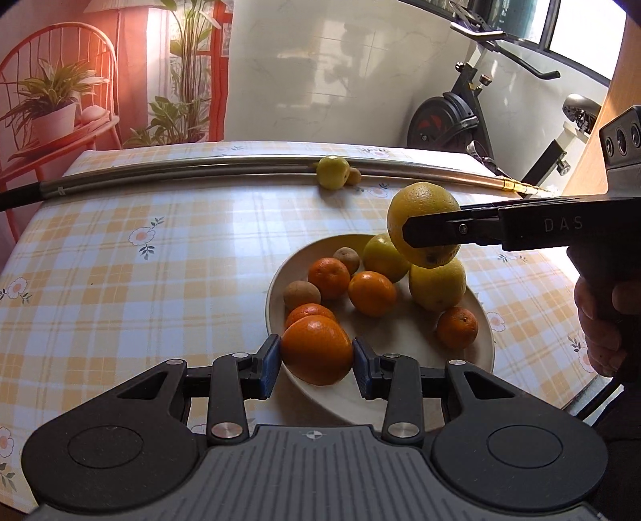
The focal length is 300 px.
Input: The surface at column 150, row 385 nearer to the lens than the surface at column 458, row 52? (Y/N)
Output: Y
Input: Distance, the surface at column 165, row 116 to the surface at column 434, row 202?
Output: They're about 102.5 centimetres apart.
Input: Of the surface at column 339, row 213 and the surface at column 196, row 297, which one is farther from the camera?
Output: It would be the surface at column 339, row 213.
Input: Can you tell me which is farther away, the surface at column 434, row 202 or the surface at column 165, row 116?
Output: The surface at column 165, row 116 is the farther one.
Input: Quick one: depth of the surface at column 109, row 58?
Output: It's about 53.1 centimetres away.
Input: Not the pixel distance, the real one: how far is the surface at column 150, row 385 from the surface at column 339, row 213?
Output: My estimate is 32.1 centimetres.
